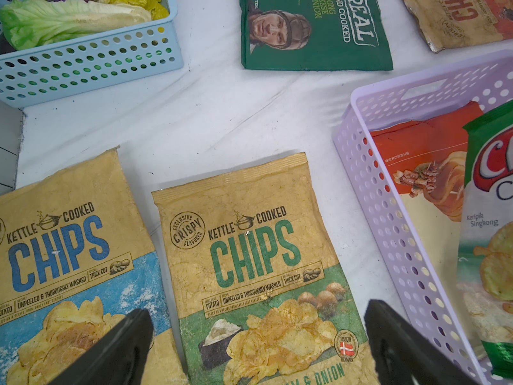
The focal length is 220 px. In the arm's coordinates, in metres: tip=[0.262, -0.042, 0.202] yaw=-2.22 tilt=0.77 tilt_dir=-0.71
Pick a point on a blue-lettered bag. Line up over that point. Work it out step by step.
Blue-lettered bag: at (61, 267)
Going straight down, the gripper lands at: (234, 282)
Offset right in the picture ≈ -0.211 m
Offset up in the picture ≈ 0.018 m
Picture right, in the arm's axes = (cos(yaw), sin(yaw)) = (cos(-2.22), sin(-2.22)) = (-0.605, -0.797)
Picture up, in the arm's axes = (-sin(yaw), cos(yaw)) = (0.797, -0.605)
Move = offset right * picture right + offset up * picture up = -0.211 * (-0.605, -0.797) + 0.018 * (0.797, -0.605) = (0.142, 0.157) m
Goal = tip + move = (0.262, -0.042) + (0.142, 0.157) = (0.404, 0.115) m
Distance to move = sqrt(0.142^2 + 0.157^2) = 0.212 m
Lined up to begin with (within 0.02 m)? 0.212 >= 0.02, so no
